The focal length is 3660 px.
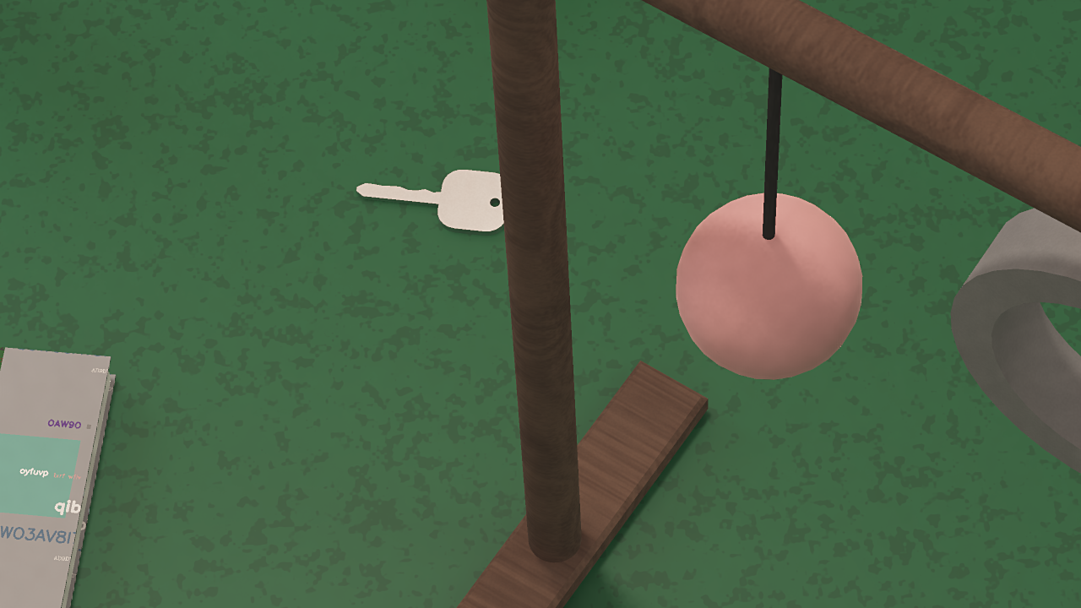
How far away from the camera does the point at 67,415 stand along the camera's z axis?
1.360 m

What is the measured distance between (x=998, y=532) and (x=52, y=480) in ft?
1.141

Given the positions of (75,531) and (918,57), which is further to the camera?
(918,57)

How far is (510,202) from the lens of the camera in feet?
3.665

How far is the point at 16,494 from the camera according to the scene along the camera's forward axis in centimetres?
134.4

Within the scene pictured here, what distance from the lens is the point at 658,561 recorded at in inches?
52.72

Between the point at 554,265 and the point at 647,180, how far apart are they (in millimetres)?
278

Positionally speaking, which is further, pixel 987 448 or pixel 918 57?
pixel 918 57

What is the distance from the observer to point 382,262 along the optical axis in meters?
1.407

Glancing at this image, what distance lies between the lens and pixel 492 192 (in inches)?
55.79

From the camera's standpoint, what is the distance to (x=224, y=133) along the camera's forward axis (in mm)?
1439

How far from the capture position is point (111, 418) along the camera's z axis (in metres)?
1.376

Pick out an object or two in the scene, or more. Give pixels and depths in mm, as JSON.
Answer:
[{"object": "key", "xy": [453, 201], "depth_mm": 1416}]

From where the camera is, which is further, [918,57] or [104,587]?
[918,57]

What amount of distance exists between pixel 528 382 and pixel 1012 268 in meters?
0.261

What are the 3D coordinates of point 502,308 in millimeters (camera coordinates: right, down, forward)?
(-14, 2, 1395)

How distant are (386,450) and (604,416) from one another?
8.3cm

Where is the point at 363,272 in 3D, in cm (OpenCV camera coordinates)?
(-6.8, -1.2, 140.5)
